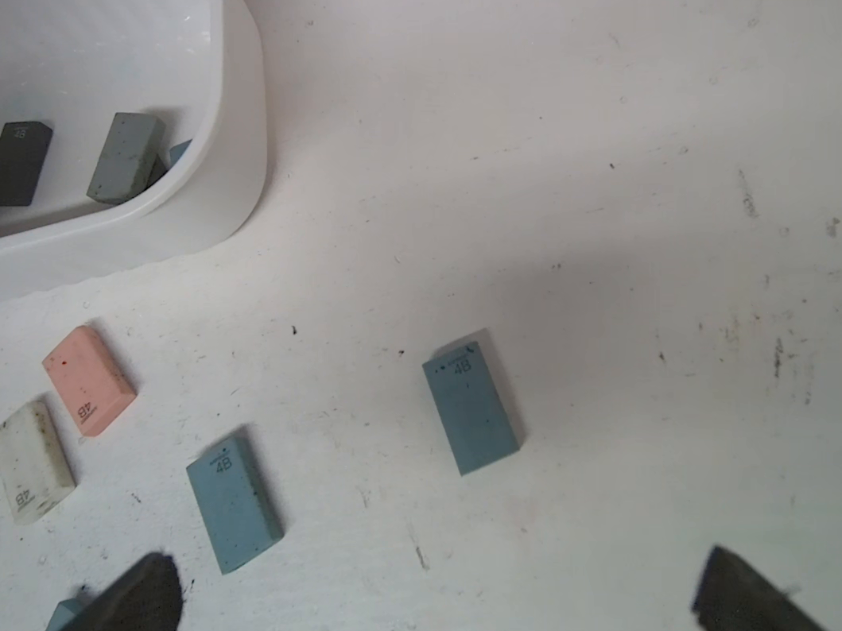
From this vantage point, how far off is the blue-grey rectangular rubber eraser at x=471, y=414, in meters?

0.213

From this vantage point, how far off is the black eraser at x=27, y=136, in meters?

0.296

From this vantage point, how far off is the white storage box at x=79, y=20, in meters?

0.301

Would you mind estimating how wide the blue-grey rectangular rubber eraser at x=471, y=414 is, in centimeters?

2.5

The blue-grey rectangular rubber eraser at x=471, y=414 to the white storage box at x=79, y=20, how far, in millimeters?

298

